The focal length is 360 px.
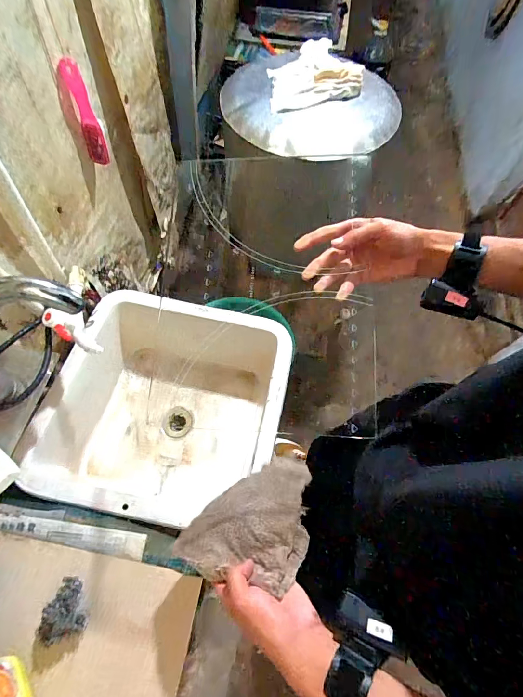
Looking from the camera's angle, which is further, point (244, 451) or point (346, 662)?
point (244, 451)

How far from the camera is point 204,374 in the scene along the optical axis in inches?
36.90

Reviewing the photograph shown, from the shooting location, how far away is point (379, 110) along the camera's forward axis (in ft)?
2.85

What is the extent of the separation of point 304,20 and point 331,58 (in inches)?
40.26

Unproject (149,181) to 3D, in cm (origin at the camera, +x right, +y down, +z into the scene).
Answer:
(-31.7, -47.1, 102.2)

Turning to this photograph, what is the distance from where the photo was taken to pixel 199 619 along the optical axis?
0.53 m

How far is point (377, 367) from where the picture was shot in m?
1.47

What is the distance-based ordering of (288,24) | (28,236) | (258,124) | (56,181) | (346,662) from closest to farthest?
(346,662) → (28,236) → (56,181) → (258,124) → (288,24)

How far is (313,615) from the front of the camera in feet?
1.23

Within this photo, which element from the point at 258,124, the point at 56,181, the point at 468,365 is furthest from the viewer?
the point at 468,365

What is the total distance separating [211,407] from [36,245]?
0.49 m

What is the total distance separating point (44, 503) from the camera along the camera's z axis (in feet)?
1.98

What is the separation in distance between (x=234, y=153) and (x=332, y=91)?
0.867 ft

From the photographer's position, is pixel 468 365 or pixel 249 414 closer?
pixel 249 414

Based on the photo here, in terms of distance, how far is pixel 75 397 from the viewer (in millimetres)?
752

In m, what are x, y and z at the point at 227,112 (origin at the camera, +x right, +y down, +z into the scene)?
(-0.082, -0.574, 0.881)

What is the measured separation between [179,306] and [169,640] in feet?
1.97

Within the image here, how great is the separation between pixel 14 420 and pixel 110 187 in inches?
22.47

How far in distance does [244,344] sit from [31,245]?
0.50 metres

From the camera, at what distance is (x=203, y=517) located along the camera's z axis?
471 millimetres

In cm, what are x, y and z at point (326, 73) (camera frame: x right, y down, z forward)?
(15.0, -63.4, 83.6)

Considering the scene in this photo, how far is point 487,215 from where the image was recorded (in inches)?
72.76

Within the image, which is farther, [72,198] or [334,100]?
[334,100]
